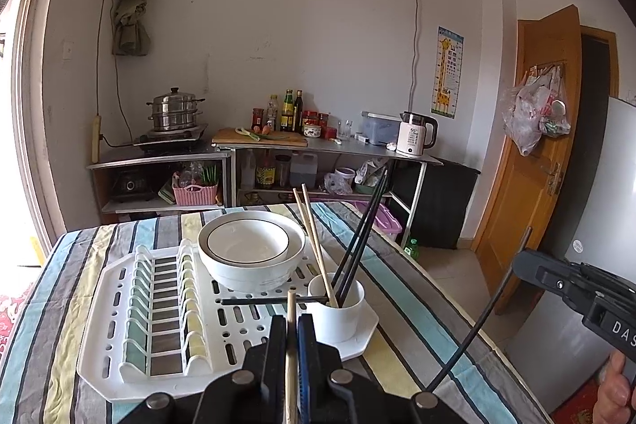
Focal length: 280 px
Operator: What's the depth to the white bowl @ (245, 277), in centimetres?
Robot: 34.1 cm
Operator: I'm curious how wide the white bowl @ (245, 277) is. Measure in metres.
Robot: 0.144 m
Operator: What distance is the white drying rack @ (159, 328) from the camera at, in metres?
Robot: 0.325 m
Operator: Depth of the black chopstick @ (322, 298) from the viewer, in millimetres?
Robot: 310 mm
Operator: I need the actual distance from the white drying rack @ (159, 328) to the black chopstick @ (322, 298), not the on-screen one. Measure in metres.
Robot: 0.216 m
